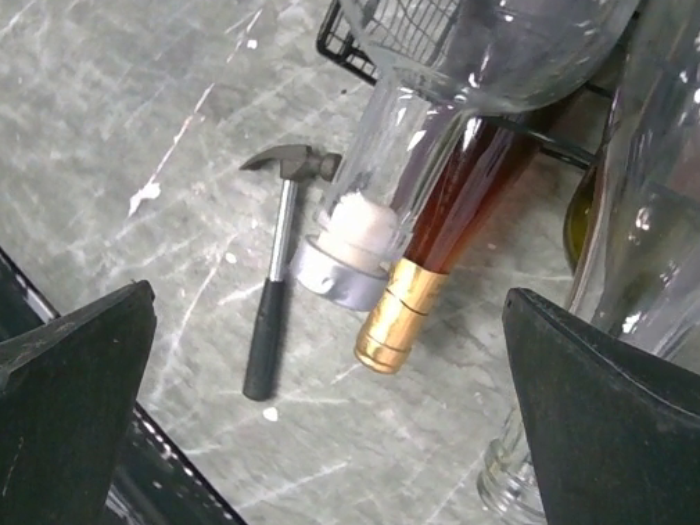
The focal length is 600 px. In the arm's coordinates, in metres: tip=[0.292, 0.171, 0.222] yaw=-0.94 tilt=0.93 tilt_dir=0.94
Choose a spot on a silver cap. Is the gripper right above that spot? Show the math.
Silver cap: pixel (331, 279)
Where the gripper would land: (394, 275)
Error right in the image ≈ -0.017 m
Error up in the image ≈ -0.001 m
Image right, in the arm's axes = (cos(yaw), sin(yaw)) = (cos(-0.94), sin(-0.94)) = (0.590, -0.808)
Image up, in the arm's axes = (-sin(yaw), cos(yaw)) = (0.808, 0.590)
Move = error right * image right + error up * image up = -0.017 * (0.590, -0.808) + (-0.001) * (0.808, 0.590) = (-0.011, 0.013) m
New position = tip + move = (0.292, 0.171) + (-0.011, 0.013) = (0.281, 0.184) m
Length of the move = sqrt((-0.011)^2 + 0.013^2) = 0.017 m
Lined up (within 0.02 m)? 0.017 < 0.02, so yes
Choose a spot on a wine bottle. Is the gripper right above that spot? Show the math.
Wine bottle: pixel (495, 153)
Where the gripper would land: (394, 275)
Error right in the image ≈ 0.017 m
Error up in the image ≈ 0.049 m
Image right, in the arm's axes = (cos(yaw), sin(yaw)) = (cos(-0.94), sin(-0.94)) = (0.590, -0.808)
Image up, in the arm's axes = (-sin(yaw), cos(yaw)) = (0.808, 0.590)
Move = error right * image right + error up * image up = 0.017 * (0.590, -0.808) + 0.049 * (0.808, 0.590) = (0.050, 0.015) m
New position = tip + move = (0.292, 0.171) + (0.050, 0.015) = (0.342, 0.186) m
Length of the move = sqrt(0.050^2 + 0.015^2) = 0.052 m
Lined up (within 0.02 m)? 0.052 >= 0.02, so no
